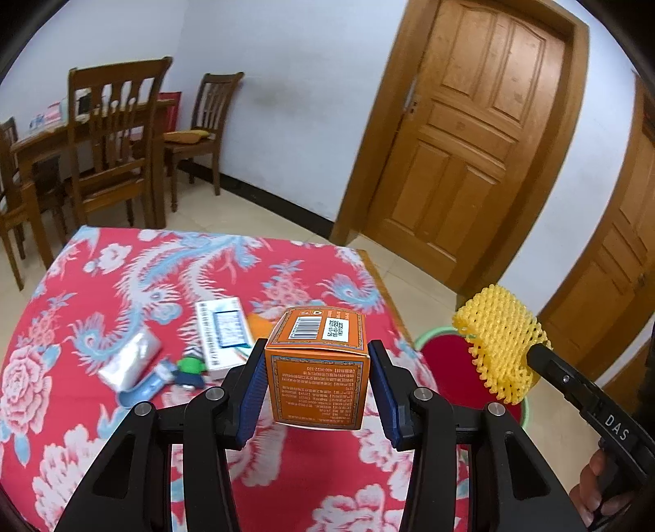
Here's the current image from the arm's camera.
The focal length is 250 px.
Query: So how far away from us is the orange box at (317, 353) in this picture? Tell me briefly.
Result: The orange box at (317, 353) sits 9.9 cm from the camera.
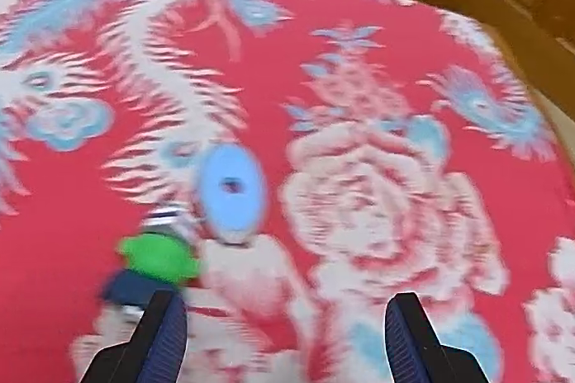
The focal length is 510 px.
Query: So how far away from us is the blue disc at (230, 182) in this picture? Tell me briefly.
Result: The blue disc at (230, 182) sits 22.2 cm from the camera.
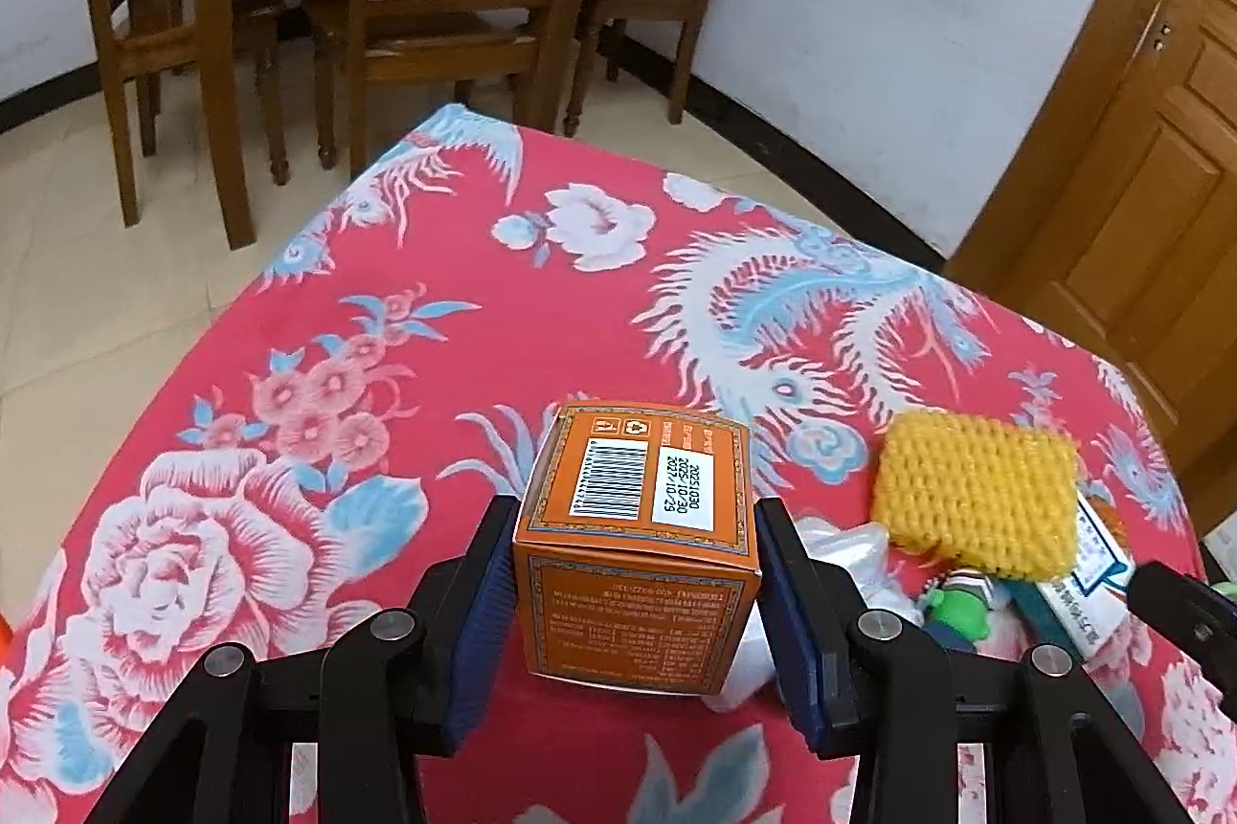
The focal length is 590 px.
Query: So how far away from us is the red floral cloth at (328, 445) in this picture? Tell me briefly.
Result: The red floral cloth at (328, 445) sits 17.7 cm from the camera.
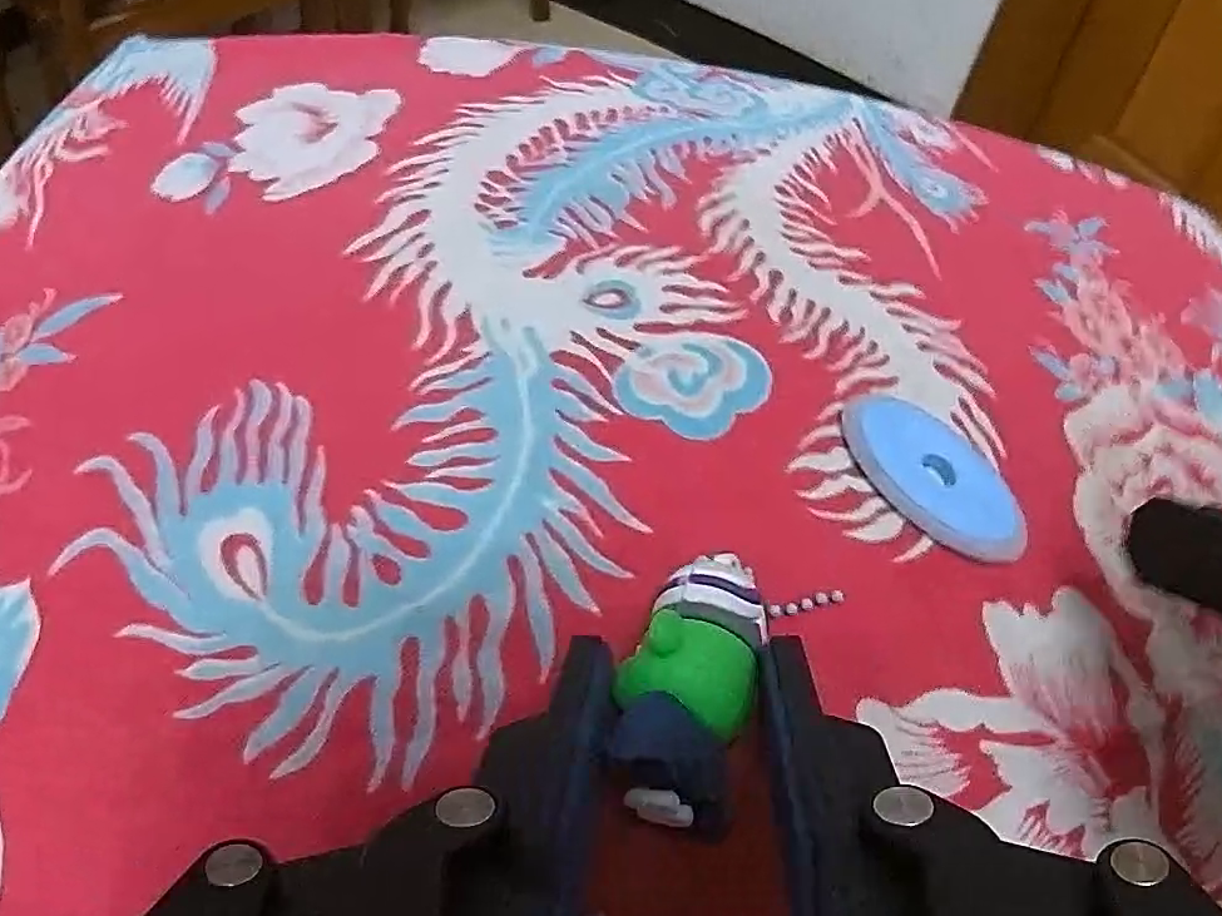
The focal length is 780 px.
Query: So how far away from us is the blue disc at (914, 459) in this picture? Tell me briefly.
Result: The blue disc at (914, 459) sits 17.7 cm from the camera.
